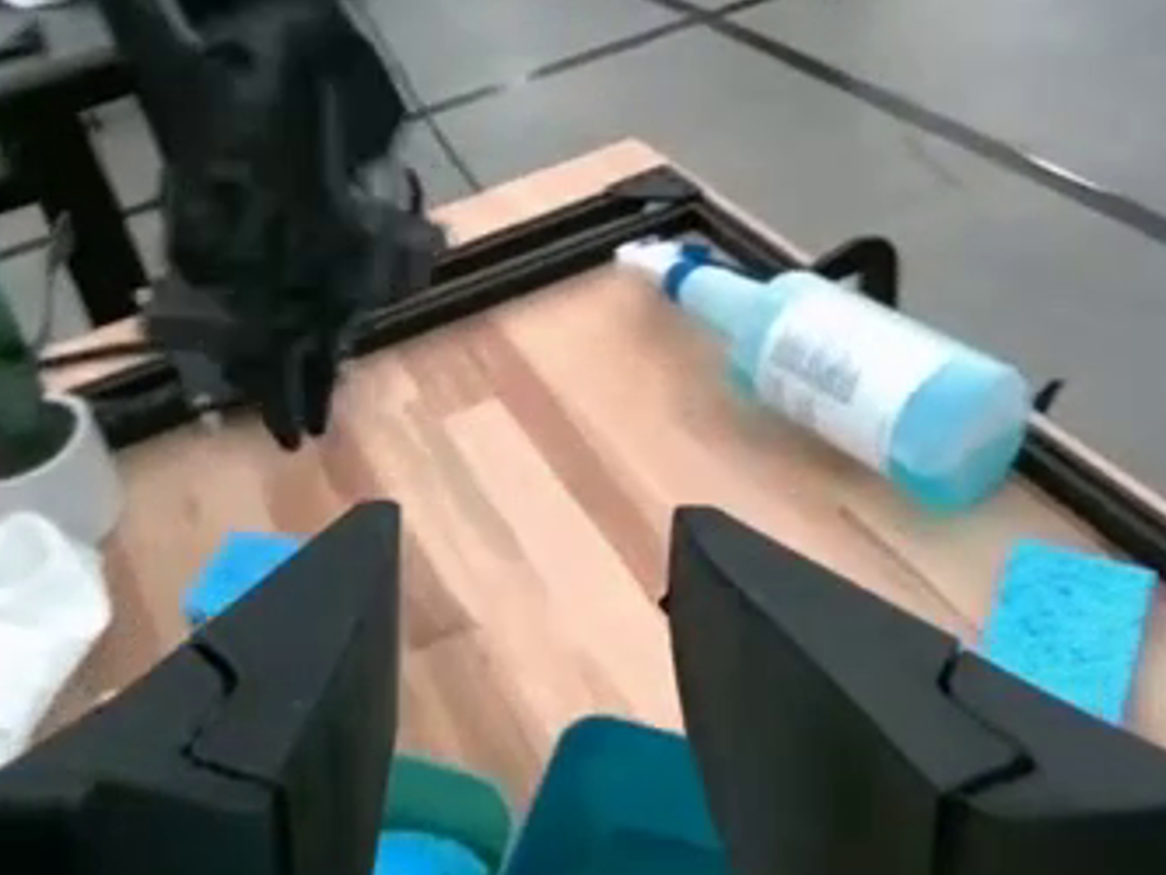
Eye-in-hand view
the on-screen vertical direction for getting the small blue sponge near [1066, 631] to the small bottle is up
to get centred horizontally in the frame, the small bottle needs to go left.
